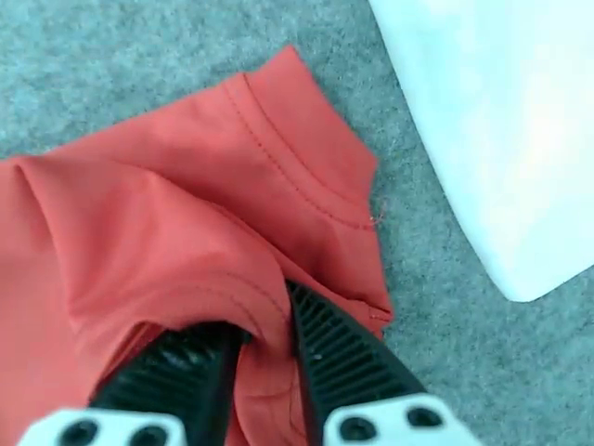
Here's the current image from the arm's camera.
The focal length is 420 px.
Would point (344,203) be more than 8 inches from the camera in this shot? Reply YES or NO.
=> NO.
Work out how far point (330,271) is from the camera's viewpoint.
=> It's roughly 0.156 meters from the lens.
